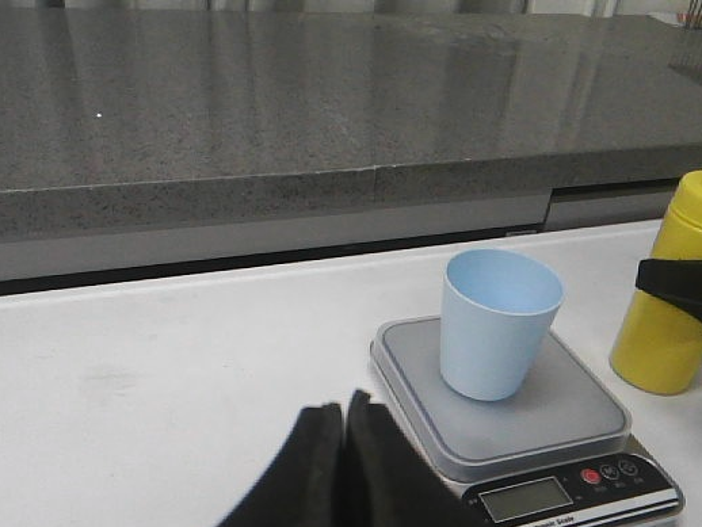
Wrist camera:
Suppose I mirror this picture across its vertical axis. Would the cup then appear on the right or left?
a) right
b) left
b
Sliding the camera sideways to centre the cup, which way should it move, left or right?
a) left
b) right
b
